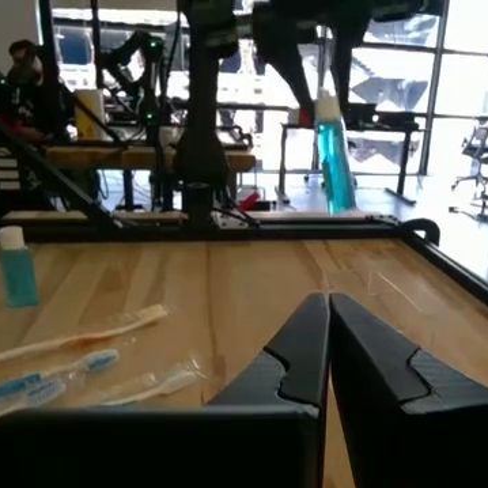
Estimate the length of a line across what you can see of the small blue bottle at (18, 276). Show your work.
Physical span ≈ 9.1 cm
Endpoints: (10, 227), (23, 306)
Span in the image = √((23 - 10)² + (306 - 227)²) = 80 px
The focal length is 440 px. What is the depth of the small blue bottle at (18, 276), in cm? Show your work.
Depth = focal length × physical span / span in the image = 440 × 9.1 / 80 = 50.0 cm
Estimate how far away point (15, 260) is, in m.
0.475
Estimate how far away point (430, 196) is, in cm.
450.0
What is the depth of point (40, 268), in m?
0.595
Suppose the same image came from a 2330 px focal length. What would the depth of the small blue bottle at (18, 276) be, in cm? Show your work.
Depth = focal length × physical span / span in the image = 2330 × 9.1 / 80 = 265.0 cm
